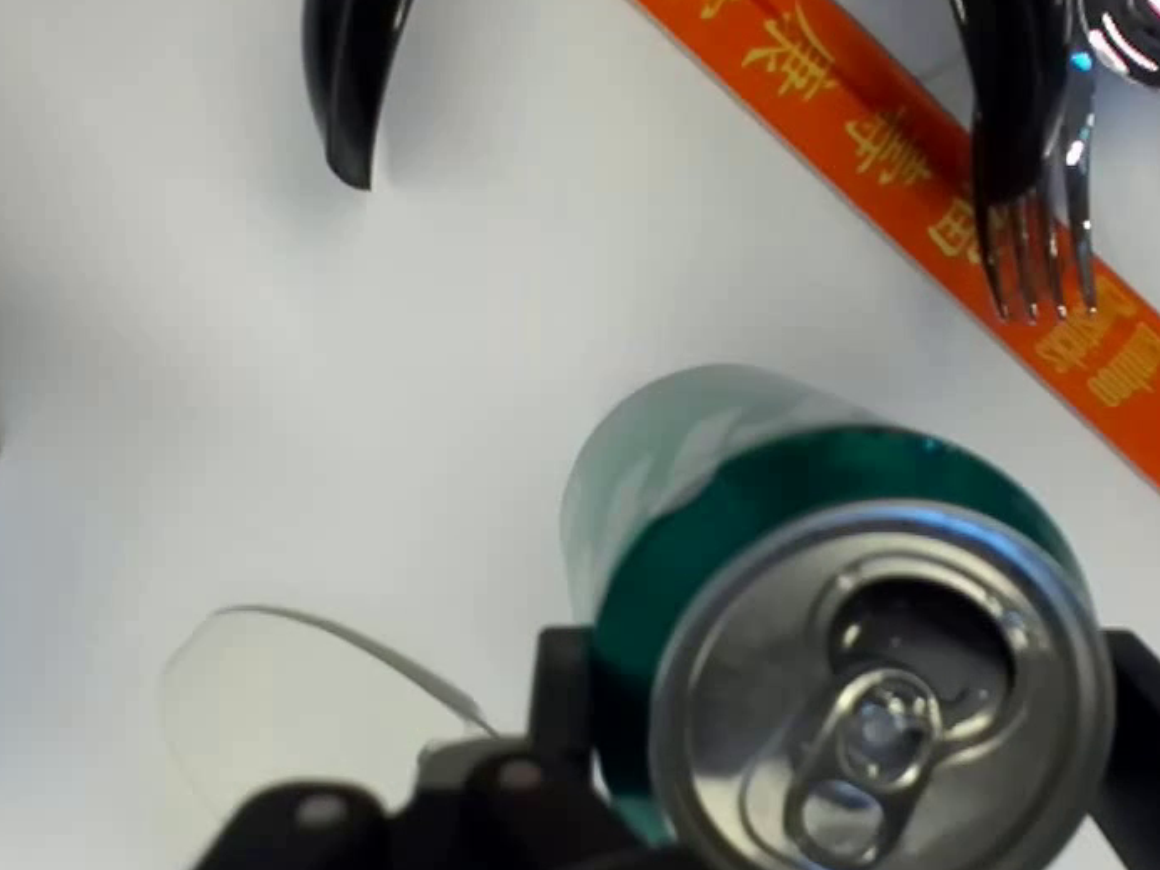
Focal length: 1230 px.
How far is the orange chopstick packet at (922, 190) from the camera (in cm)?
25.6
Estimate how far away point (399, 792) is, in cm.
31.1
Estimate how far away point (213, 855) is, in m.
0.108
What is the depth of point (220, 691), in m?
0.307
